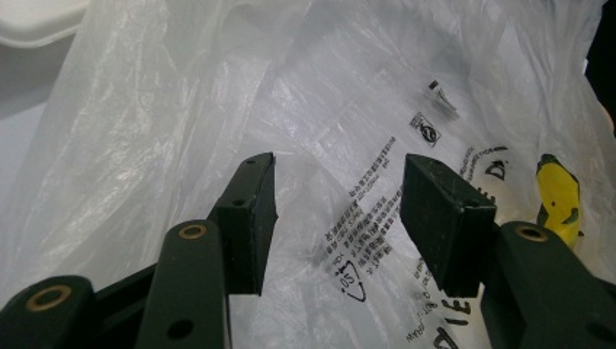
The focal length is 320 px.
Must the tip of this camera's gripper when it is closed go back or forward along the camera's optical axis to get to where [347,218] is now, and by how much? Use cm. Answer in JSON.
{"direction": "forward", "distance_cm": 3.3}

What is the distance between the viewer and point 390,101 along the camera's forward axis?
0.20 metres

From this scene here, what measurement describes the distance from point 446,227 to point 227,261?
0.06 m

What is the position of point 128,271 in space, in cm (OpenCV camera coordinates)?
(-6.2, 3.3, 10.8)

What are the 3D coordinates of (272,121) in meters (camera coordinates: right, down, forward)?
(-0.017, -0.026, 0.154)

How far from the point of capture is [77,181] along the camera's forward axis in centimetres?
11.1

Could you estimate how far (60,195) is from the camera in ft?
0.35

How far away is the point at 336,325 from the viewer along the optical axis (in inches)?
4.90

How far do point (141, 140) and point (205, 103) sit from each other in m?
0.03

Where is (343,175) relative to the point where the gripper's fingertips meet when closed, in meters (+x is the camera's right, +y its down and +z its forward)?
(0.008, -0.002, 0.048)

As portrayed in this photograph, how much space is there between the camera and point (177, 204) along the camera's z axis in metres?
0.12

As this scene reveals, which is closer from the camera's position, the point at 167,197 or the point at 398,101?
the point at 167,197

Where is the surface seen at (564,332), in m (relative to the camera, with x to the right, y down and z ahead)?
(0.039, 0.024, 0.048)

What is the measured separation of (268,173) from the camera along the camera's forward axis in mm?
94

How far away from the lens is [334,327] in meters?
0.12

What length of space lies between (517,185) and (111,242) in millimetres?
236

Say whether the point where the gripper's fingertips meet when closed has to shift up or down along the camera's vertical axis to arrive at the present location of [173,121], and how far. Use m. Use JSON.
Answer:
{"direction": "up", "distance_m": 0.025}

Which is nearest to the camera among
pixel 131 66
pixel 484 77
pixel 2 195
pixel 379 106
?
pixel 2 195

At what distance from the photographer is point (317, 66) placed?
0.18 metres

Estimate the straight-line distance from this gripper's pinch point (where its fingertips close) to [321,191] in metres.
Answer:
0.03

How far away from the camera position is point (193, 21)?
152 millimetres

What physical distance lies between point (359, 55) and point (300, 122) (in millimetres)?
71

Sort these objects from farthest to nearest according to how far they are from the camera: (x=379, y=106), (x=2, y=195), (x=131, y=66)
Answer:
(x=379, y=106)
(x=131, y=66)
(x=2, y=195)

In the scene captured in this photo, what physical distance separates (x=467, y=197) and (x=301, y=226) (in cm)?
7.1

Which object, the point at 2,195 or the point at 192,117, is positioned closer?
the point at 2,195

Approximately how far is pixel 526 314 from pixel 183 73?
0.482 feet

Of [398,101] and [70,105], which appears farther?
[398,101]
